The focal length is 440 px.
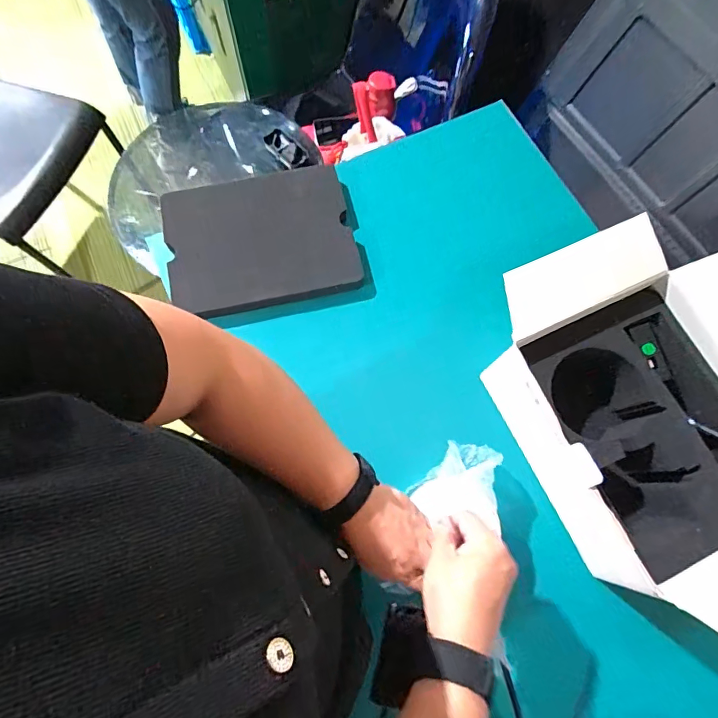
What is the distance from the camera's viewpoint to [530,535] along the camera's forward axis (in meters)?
0.513

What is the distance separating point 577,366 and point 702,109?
559 mm

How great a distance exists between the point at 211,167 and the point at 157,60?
0.485 m

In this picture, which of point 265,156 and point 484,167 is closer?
point 484,167

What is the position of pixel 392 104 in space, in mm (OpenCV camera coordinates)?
(72, -558, 954)

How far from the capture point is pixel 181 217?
0.600 m

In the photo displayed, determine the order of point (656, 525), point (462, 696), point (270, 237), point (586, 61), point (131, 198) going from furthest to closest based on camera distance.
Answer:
point (131, 198)
point (586, 61)
point (270, 237)
point (656, 525)
point (462, 696)

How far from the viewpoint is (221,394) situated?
28.8 cm

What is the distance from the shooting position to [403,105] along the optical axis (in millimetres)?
975

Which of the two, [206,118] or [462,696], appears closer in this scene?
[462,696]

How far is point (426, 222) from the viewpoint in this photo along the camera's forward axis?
2.117ft

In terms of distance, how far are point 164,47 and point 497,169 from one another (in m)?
1.079

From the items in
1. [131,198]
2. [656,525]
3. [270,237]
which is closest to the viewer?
[656,525]

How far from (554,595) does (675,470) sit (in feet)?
0.628

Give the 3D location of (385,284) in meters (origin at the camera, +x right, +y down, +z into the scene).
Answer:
(0.038, -0.106, 0.622)

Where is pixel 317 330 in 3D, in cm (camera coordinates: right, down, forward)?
(-5.7, -3.9, 59.0)

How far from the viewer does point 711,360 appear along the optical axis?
495mm

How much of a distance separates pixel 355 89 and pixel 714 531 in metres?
0.863

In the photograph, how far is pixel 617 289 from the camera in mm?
468

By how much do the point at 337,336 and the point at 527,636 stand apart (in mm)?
417

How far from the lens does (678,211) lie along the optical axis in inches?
29.78

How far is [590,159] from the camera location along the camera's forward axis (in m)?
0.843

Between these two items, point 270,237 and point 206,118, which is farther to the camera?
point 206,118
